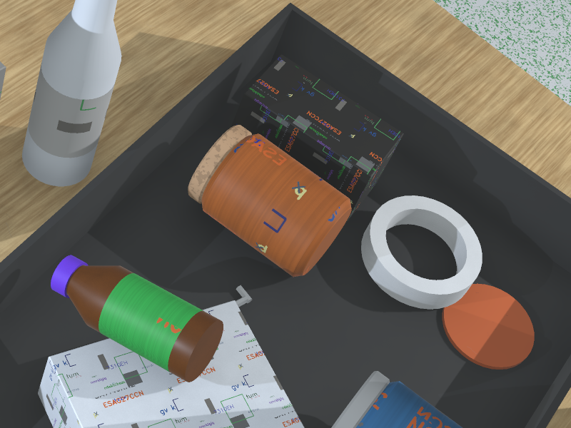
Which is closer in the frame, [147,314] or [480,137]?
[147,314]

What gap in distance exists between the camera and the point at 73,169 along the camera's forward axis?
1.15m

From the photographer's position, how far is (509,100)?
1386 mm

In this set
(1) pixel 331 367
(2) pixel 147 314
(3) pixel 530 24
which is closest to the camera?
(2) pixel 147 314

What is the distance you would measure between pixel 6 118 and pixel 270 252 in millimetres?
262

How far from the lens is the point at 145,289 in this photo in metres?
1.00

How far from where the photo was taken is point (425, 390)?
1.14 meters

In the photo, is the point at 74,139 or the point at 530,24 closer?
the point at 74,139

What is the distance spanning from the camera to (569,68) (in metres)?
2.79

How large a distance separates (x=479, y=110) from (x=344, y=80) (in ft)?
0.54

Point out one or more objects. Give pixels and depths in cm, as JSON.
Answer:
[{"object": "coaster", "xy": [489, 327], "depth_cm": 119.6}]

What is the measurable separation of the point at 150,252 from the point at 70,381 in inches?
7.36

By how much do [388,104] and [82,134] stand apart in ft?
1.00

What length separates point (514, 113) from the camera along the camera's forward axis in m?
1.38

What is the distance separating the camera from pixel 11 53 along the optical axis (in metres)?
1.24

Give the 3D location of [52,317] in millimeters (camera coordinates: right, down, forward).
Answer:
(-185, 82, 1082)

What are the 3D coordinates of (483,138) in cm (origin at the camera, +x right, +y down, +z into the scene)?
(17.9, -6.8, 123.5)

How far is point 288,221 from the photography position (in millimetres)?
1118
